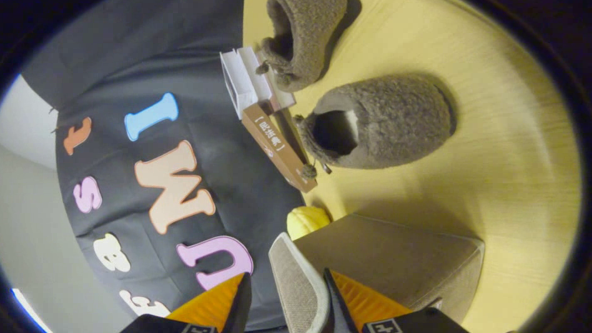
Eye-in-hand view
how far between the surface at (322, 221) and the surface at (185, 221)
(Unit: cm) It's about 62.9 centimetres.
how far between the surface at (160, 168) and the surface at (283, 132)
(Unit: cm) It's about 61.9 centimetres.
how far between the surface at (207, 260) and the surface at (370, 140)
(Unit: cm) It's about 92.1 centimetres.
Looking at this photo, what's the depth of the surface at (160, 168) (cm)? Roughly 77.0 centimetres.
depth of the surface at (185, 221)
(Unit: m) Looks like 0.763 metres.
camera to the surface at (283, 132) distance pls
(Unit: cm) About 54.7 centimetres from the camera.
